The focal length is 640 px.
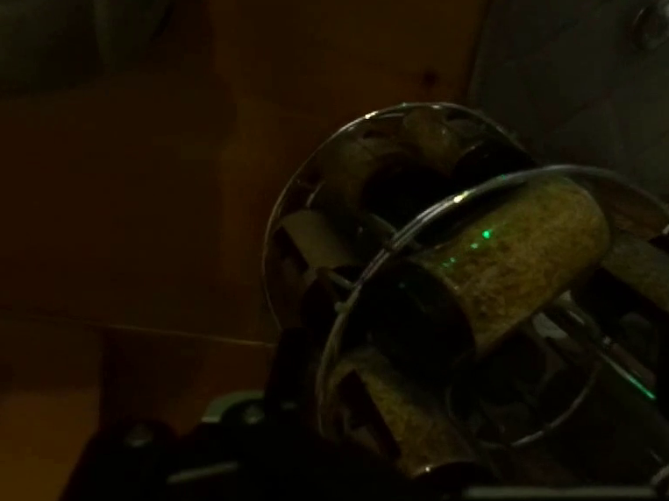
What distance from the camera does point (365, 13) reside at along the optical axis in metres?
0.36

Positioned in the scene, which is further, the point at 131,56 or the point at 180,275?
the point at 180,275

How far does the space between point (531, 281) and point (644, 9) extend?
0.856 ft

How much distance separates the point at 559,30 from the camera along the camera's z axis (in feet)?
1.27

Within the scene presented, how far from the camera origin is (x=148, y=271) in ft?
1.26

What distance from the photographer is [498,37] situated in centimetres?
38.1

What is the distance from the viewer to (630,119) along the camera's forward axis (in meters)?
0.43

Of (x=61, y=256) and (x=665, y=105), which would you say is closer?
(x=61, y=256)

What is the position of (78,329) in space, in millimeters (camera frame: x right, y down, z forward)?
(-149, 47, 383)

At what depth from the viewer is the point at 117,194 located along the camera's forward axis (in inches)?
14.27

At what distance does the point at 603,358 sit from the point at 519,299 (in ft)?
0.24

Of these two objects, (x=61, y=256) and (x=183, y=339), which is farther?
(x=183, y=339)

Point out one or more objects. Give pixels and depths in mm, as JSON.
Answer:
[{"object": "bottle", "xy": [526, 251], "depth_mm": 223}]

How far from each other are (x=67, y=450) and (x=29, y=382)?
0.168 feet

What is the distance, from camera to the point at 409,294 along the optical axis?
0.22 metres

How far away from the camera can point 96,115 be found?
34.4cm

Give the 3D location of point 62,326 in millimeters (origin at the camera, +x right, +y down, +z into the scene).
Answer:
(-157, 44, 380)

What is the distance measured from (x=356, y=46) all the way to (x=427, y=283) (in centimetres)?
19.4
